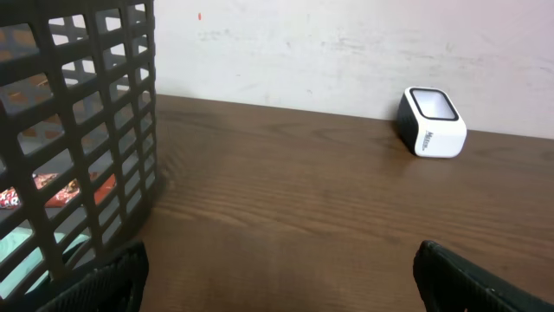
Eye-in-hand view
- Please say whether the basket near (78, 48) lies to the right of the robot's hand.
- No
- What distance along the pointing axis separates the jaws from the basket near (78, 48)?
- 9.3 centimetres in the pointing direction.
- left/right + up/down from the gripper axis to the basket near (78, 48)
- Move 11.1 centimetres to the left and 5.8 centimetres up.
